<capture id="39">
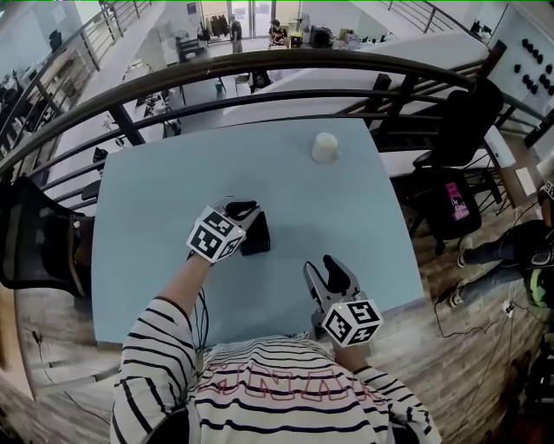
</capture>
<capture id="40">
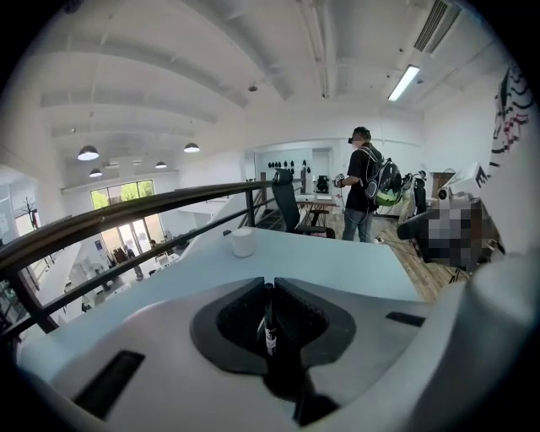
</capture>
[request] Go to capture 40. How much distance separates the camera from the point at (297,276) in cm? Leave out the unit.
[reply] 37
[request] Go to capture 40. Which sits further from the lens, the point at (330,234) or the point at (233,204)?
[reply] point at (233,204)
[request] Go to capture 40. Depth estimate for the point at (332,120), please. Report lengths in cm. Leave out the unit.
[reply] 313
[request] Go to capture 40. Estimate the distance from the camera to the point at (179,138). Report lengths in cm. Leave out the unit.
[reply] 461
